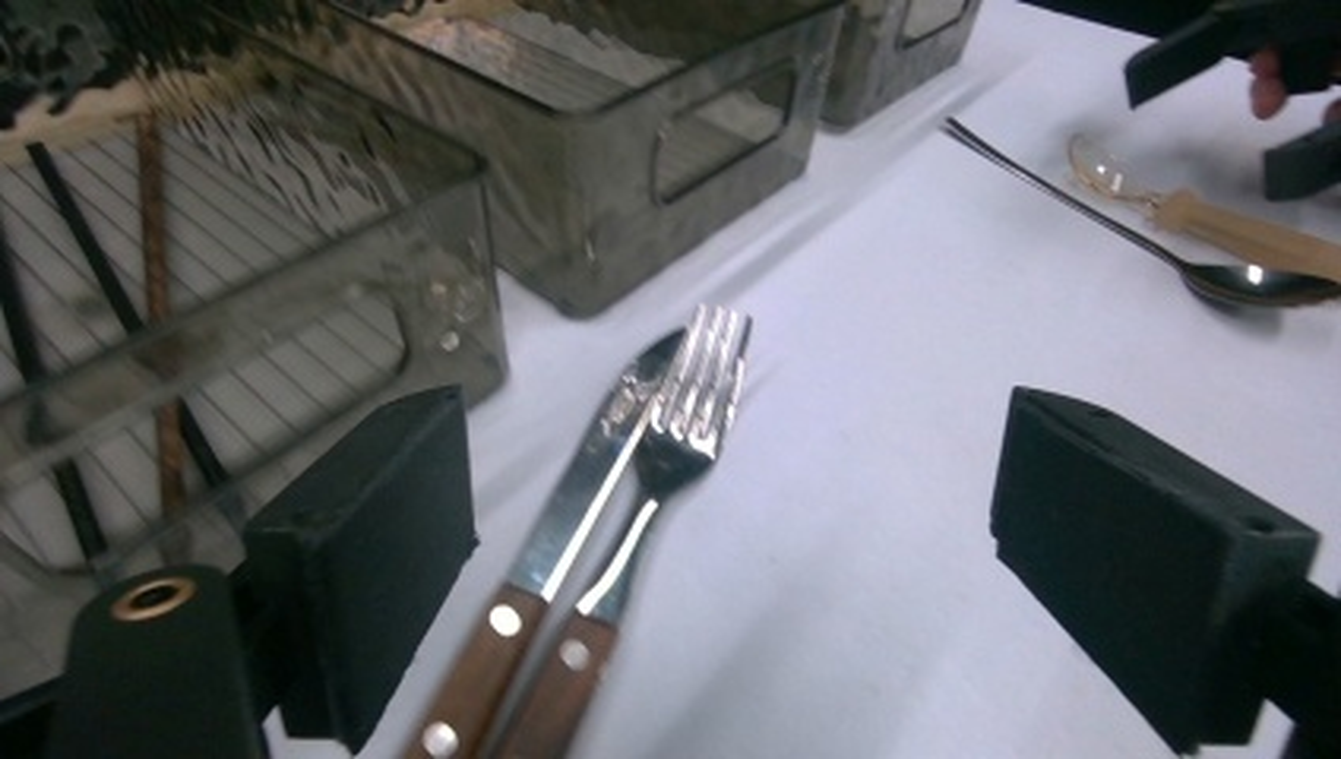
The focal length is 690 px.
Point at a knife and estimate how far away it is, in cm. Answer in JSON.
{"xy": [453, 728], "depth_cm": 14.4}
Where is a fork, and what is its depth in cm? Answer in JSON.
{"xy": [697, 400], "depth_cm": 22.3}
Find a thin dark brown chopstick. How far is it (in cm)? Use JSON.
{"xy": [20, 327], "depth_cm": 22.0}
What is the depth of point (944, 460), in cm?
21.4
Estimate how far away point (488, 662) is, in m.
0.154
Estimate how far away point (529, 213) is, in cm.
22.3
